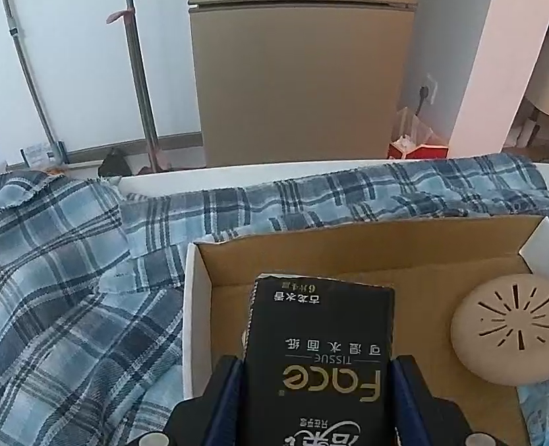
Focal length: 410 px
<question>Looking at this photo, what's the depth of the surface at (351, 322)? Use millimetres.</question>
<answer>119 mm or so.</answer>
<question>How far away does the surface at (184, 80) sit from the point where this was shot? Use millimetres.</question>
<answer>The surface at (184, 80) sits about 1421 mm away.</answer>
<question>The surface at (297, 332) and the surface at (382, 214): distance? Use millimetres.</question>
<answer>I'd say 191 mm.</answer>
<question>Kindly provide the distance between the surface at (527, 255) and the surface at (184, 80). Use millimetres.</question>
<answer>~1390 mm</answer>
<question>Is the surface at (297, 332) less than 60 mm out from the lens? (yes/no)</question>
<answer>no</answer>
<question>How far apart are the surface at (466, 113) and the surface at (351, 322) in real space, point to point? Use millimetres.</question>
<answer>Roughly 1250 mm in a straight line.</answer>
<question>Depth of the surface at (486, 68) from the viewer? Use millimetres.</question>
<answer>Estimated at 1034 mm.</answer>
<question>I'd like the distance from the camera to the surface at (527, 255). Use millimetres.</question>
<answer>Its depth is about 257 mm.</answer>
